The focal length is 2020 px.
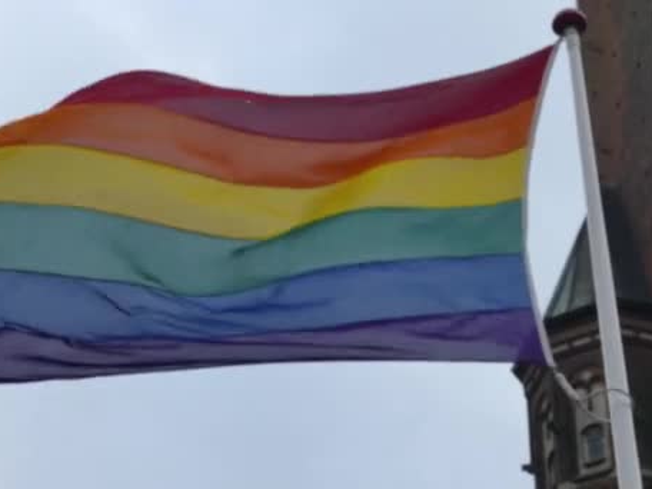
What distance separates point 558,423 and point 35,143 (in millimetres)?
20857

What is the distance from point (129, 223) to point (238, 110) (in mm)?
1555

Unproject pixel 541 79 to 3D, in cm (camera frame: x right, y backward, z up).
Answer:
(182, -1708, 140)

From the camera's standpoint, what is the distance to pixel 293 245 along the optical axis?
1749 centimetres

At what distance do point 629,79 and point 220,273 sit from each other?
83.4ft

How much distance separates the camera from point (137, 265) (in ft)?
58.6

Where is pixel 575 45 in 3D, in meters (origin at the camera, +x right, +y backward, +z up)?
(2.10, -16.96, 1.68)

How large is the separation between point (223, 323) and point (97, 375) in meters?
1.17

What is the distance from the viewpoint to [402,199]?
1736 centimetres

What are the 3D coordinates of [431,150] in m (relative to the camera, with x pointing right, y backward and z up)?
(0.91, -17.54, 0.81)

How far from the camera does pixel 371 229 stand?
1731cm

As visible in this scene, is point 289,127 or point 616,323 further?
point 289,127

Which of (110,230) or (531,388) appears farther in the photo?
(531,388)

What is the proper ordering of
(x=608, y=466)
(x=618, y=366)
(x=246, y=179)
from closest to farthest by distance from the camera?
(x=618, y=366), (x=246, y=179), (x=608, y=466)

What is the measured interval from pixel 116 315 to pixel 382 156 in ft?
8.94

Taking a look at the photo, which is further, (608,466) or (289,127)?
(608,466)

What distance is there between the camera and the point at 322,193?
58.5ft

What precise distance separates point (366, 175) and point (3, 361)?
3.54 meters

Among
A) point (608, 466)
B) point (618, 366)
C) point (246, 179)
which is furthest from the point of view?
point (608, 466)

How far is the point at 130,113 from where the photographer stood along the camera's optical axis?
1931 centimetres

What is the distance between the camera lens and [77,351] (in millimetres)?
17229

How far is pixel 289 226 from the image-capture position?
17.7 metres

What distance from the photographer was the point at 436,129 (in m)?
17.6
